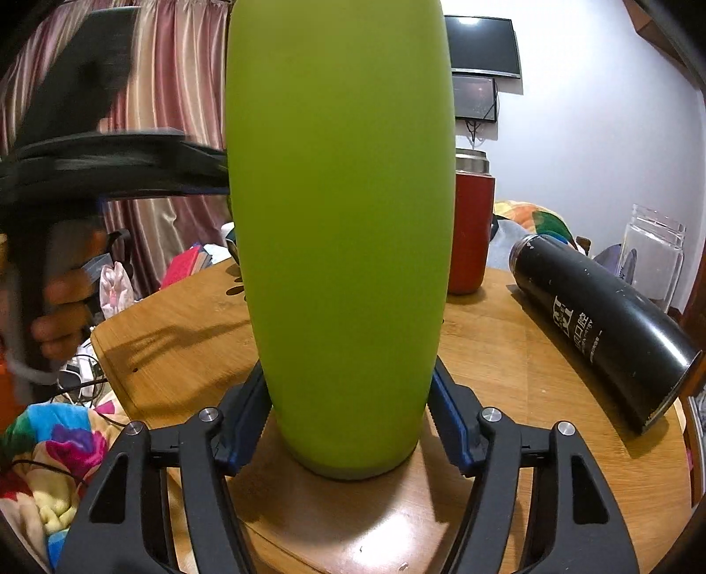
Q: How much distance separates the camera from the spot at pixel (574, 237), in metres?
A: 1.268 m
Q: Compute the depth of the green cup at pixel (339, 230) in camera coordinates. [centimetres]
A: 5.4 cm
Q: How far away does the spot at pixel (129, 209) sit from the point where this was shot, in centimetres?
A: 122.8 cm
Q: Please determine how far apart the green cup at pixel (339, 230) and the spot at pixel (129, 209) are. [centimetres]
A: 184.4 cm
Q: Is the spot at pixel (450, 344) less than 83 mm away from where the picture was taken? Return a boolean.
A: false
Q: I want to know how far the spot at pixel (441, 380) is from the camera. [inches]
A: 3.7 in
